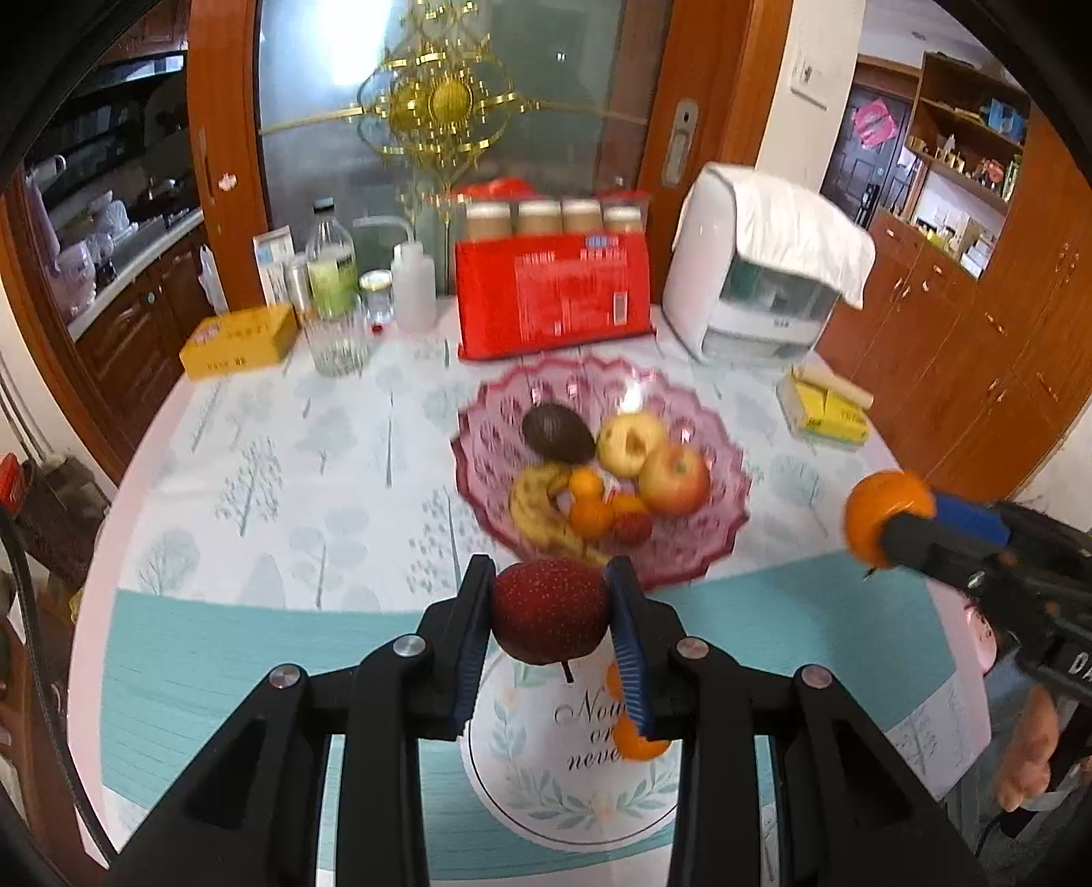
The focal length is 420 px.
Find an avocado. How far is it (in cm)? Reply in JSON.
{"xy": [558, 433], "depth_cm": 39.7}
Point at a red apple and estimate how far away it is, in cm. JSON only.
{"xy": [674, 477], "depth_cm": 35.2}
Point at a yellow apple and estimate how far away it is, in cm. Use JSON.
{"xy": [632, 443], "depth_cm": 40.3}
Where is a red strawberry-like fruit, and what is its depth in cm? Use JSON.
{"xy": [550, 611], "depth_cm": 9.8}
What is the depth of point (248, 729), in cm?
5.0
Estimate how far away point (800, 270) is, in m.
0.43
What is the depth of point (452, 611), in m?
0.09
